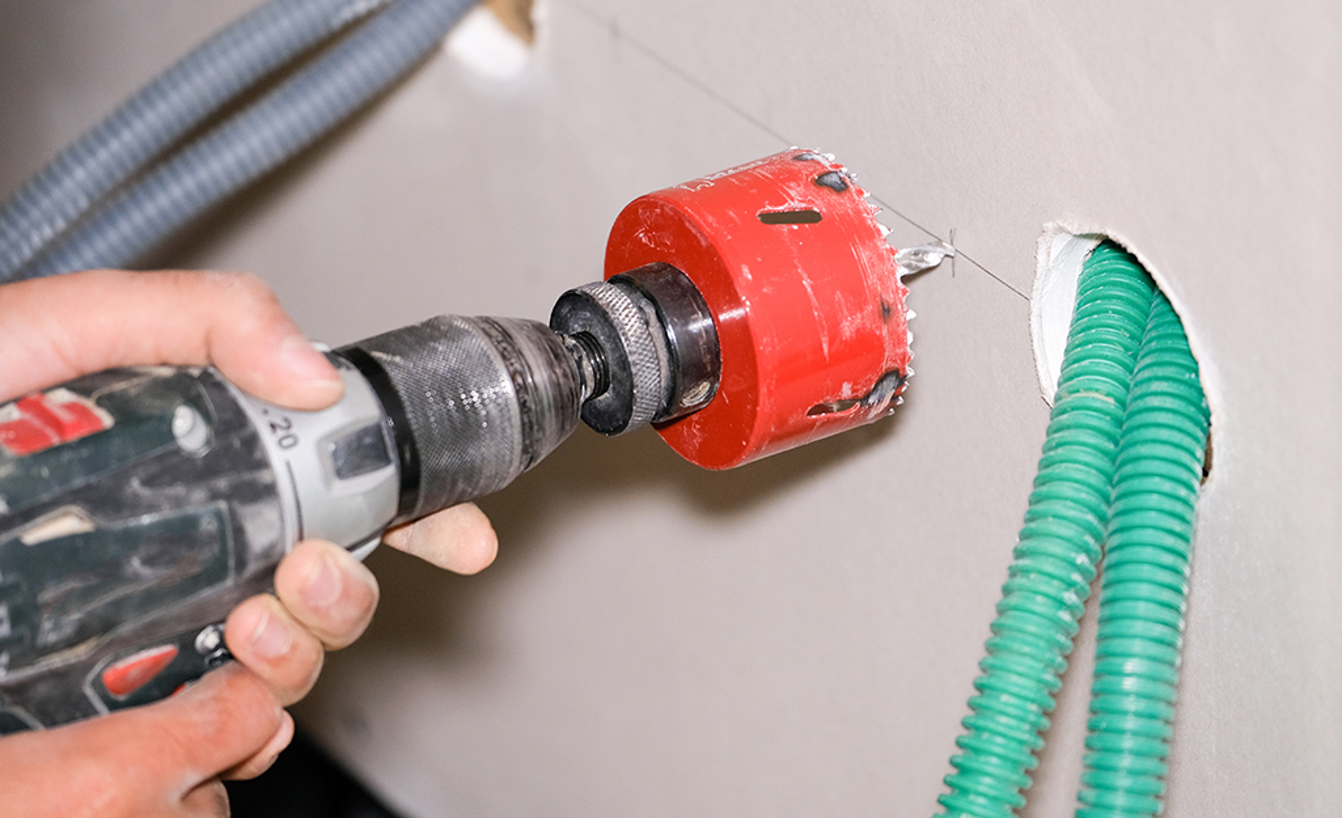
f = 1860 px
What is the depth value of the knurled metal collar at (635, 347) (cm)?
45.4 centimeters
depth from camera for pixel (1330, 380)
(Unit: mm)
396 millimeters
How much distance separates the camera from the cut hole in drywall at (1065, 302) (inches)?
18.7 inches
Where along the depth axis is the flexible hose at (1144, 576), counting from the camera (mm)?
419 millimeters
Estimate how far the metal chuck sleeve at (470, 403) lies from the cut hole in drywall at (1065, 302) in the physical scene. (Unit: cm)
15.3 centimeters
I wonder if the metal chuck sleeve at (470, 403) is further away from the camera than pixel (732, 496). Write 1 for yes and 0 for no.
0
